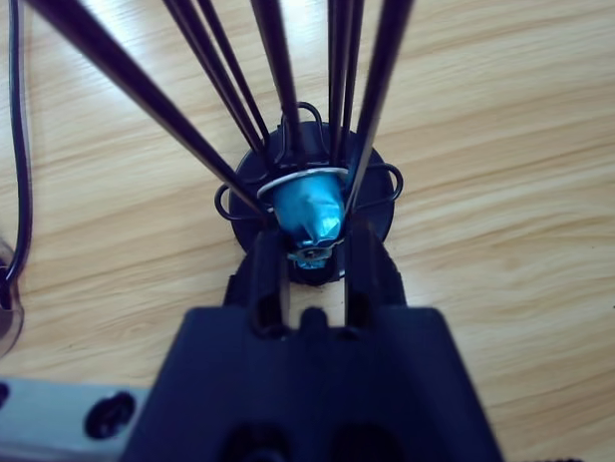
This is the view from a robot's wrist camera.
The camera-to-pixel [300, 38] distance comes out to 227 millimeters.
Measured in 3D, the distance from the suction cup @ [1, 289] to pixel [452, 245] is 307 millimeters.
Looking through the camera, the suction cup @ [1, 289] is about 198 millimeters away.
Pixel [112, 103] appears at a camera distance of 228 millimeters.
